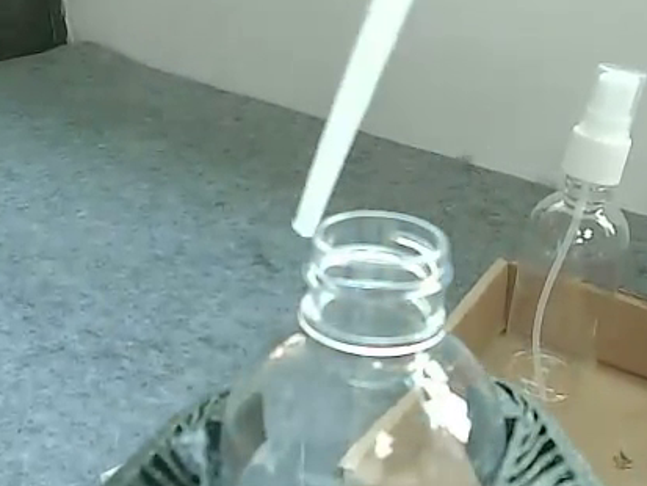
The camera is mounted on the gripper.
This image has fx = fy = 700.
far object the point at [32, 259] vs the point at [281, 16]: The point at [281, 16]
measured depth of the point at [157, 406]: 32 centimetres
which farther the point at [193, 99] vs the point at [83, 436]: The point at [193, 99]
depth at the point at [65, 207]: 47 centimetres
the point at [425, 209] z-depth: 46 centimetres
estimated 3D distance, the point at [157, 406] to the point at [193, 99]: 37 centimetres
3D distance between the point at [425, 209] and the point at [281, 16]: 22 centimetres
